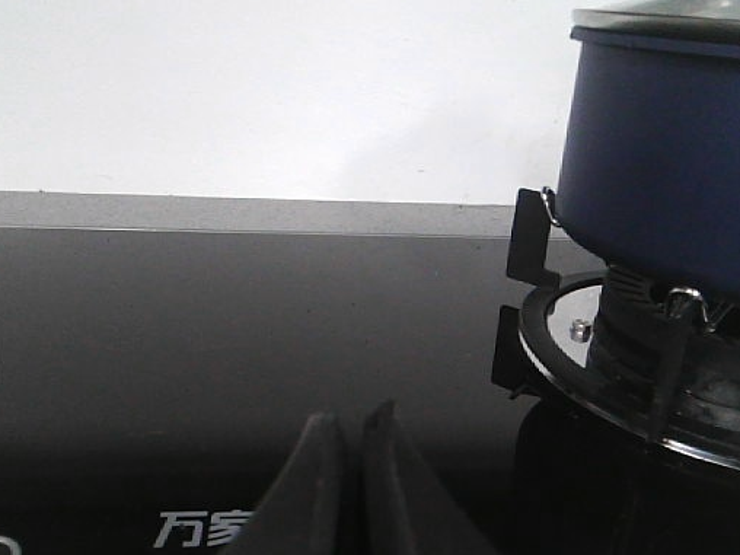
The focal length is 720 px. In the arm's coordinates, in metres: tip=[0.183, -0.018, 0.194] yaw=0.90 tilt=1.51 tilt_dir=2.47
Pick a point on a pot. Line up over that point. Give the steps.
Pot: pixel (697, 160)
Spot straight below the gripper: below the picture
Offset right in the picture ≈ 0.115 m
Offset up in the picture ≈ 0.138 m
Picture right, in the arm's axes = (cos(yaw), sin(yaw)) = (cos(0.90), sin(0.90)) = (0.622, 0.783)
Picture up, in the arm's axes = (-sin(yaw), cos(yaw)) = (-0.783, 0.622)
Move = offset right × picture right + offset up × picture up = 0.115 × (0.622, 0.783) + 0.138 × (-0.783, 0.622) = (-0.037, 0.176) m
Target = tip + move = (0.183, -0.018) + (-0.037, 0.176) = (0.146, 0.158) m
Length of the move = √((-0.037)² + 0.176²) = 0.180 m
Already lined up (within 0.02 m)? 0.180 ≥ 0.02, so no
